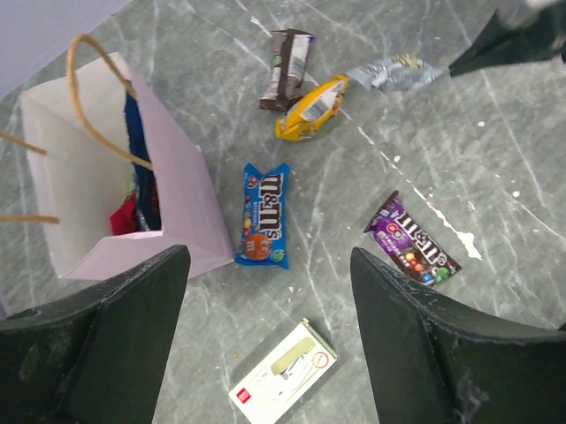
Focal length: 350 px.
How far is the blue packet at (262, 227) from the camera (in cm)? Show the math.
Actual span ≈ 11.0 cm
Edges: (262, 265), (263, 174)
Span in pixels = √((263 - 262)² + (265 - 174)²) = 91 px
Distance from the camera = focal length × actual span / span in pixels = 350 × 11.0 / 91 = 42.3 cm
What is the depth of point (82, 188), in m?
0.293
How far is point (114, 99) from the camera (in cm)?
29.7
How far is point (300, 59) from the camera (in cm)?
44.5
